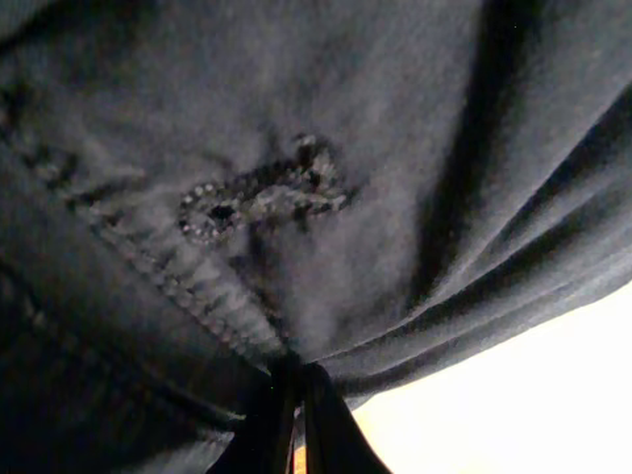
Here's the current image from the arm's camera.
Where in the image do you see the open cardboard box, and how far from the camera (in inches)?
No open cardboard box in view, so I can't say.

What distance is the spot at (34,295) from the camera at?
Roughly 3 inches.

